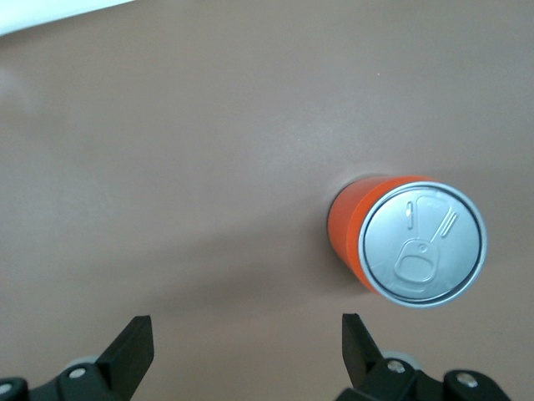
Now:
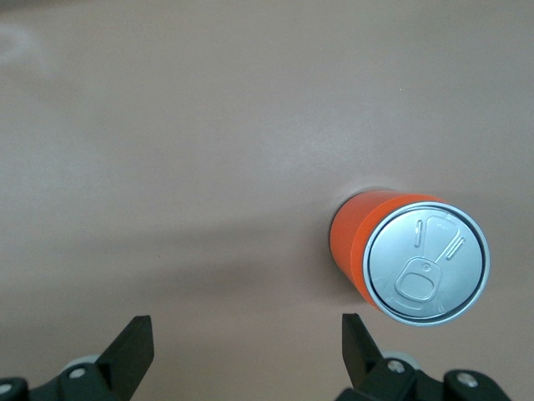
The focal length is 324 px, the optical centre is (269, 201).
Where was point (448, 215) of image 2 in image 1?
[437, 193]
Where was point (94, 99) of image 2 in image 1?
[79, 127]
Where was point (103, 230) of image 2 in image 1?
[105, 253]
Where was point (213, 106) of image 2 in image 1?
[195, 117]
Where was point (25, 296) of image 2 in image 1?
[38, 328]
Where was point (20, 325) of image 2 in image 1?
[37, 357]
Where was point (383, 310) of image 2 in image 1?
[385, 296]
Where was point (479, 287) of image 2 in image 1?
[479, 261]
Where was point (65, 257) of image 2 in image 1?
[72, 285]
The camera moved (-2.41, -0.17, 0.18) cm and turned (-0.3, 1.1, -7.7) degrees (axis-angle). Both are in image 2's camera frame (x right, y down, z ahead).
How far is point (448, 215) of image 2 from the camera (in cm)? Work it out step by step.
Same point in image 1: (437, 193)
Lens distortion: small
Corrected for the turn = (437, 193) rotated by (0.3, -1.1, 7.7) degrees = (429, 213)
Shift in x = 429 − 448 = -19 px
Pixels from centre = 429 − 269 = 160 px
Depth = (focal length × move right − pixels from centre × move ahead) ÷ shift = (324 × (-2.41) − 160 × 0.18) ÷ (-19) = (-780.84 − 28.8) ÷ (-19) = -809.64 ÷ (-19) = 42.6 cm
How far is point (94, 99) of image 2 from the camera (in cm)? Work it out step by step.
Same point in image 1: (79, 127)
Lens distortion: small
Corrected for the turn = (79, 127) rotated by (0.3, -1.1, 7.7) degrees = (82, 99)
Shift in x = 82 − 94 = -12 px
Pixels from centre = 82 − 269 = -187 px
Depth = (focal length × move right − pixels from centre × move ahead) ÷ shift = (324 × (-2.41) − (-187) × 0.18) ÷ (-12) = (-780.84 − (-33.66)) ÷ (-12) = -747.18 ÷ (-12) = 62.3 cm
